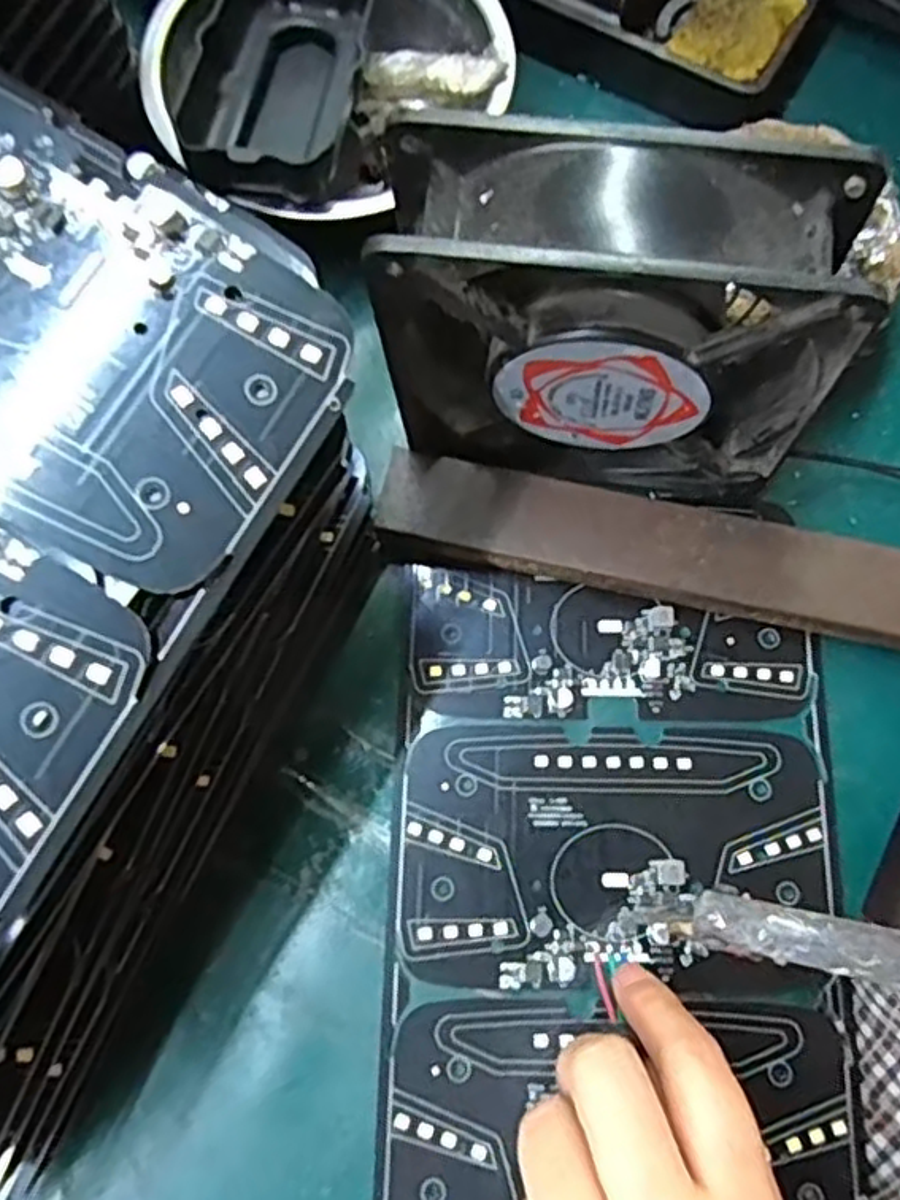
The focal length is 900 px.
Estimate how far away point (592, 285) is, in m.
0.229
